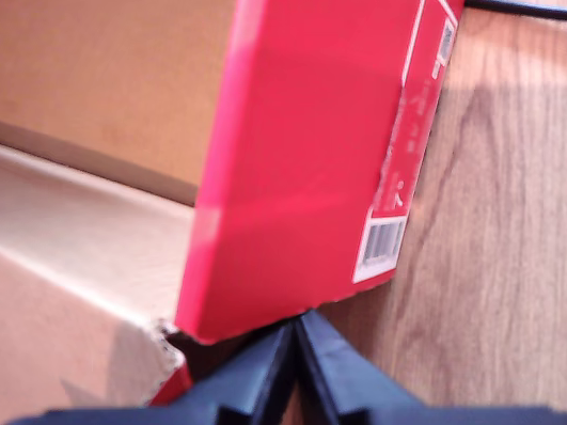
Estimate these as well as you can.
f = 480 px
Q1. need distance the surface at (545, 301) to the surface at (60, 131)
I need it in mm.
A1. 247 millimetres.

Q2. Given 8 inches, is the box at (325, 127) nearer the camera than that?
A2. Yes.

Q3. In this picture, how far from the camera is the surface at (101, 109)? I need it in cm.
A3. 25 centimetres.

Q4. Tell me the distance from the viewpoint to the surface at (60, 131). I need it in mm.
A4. 268 millimetres.

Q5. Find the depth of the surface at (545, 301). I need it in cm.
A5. 16 centimetres.

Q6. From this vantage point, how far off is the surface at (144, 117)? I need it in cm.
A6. 23 centimetres.

